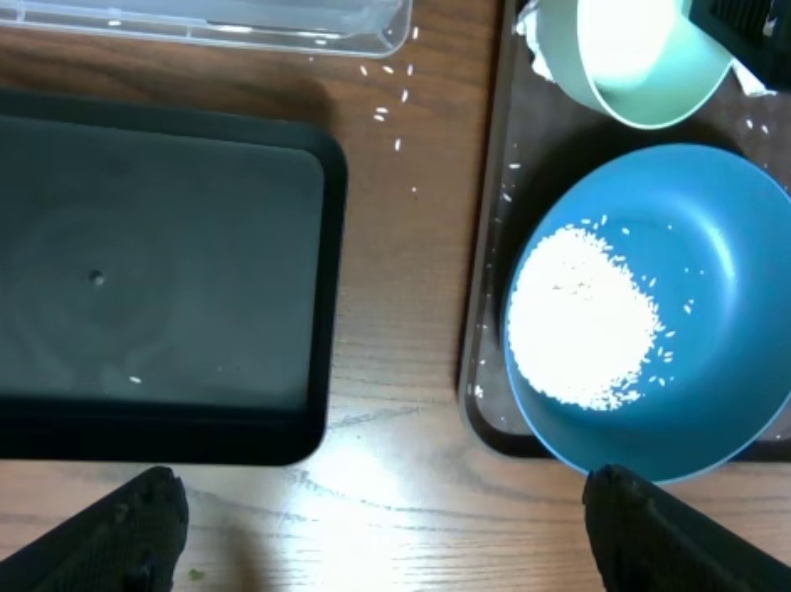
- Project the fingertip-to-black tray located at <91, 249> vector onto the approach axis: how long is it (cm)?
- About 21.2 centimeters along the axis.
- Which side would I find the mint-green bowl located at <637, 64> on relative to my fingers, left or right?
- Going by the photo, right.
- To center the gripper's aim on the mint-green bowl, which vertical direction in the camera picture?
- Up, in the image.
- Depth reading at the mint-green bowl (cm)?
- The depth is 32.8 centimeters.
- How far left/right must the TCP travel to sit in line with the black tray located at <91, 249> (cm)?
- Just about 16.0 centimeters to the left.
